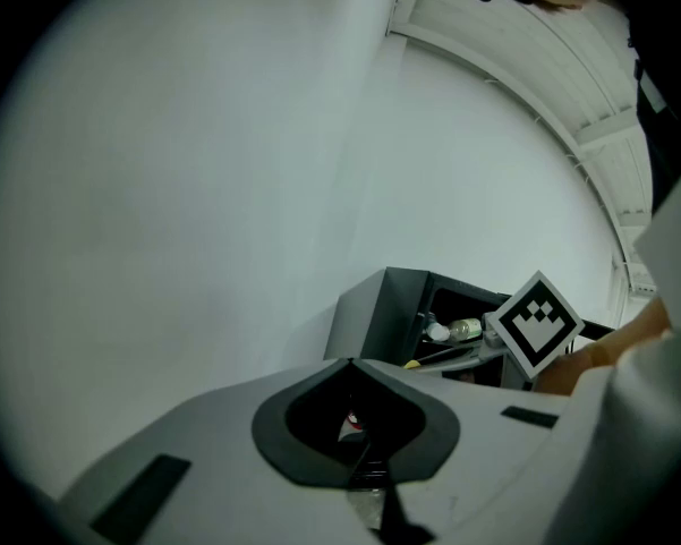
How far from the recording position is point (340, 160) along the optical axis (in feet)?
2.17

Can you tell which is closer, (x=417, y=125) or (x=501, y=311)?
(x=501, y=311)

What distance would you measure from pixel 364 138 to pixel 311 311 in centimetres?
78.2

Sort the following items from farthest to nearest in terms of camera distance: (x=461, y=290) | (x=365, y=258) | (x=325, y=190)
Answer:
(x=365, y=258), (x=325, y=190), (x=461, y=290)

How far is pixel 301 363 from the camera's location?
0.68 metres

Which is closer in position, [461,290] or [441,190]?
[461,290]

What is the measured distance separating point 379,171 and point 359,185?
14.7cm

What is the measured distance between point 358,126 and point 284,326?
2.996ft

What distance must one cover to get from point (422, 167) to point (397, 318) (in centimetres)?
71.7

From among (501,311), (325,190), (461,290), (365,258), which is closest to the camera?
(501,311)

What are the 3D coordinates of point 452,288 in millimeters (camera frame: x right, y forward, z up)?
(286, 387, -40)

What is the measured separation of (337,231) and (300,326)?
410 mm

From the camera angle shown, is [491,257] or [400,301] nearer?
[400,301]

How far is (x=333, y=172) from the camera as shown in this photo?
647 mm

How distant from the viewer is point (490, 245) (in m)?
0.73

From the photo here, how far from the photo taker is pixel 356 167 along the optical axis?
0.65 meters

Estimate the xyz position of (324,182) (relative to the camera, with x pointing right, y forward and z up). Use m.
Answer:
(-0.062, 0.614, 0.345)

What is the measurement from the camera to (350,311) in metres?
0.74

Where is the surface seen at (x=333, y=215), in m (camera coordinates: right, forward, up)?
(-0.027, 0.650, 0.222)

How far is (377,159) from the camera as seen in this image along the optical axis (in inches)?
27.12

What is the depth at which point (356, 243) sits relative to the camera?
0.72 metres

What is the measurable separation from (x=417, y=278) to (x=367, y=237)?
345 millimetres

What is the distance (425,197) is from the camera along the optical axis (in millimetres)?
710
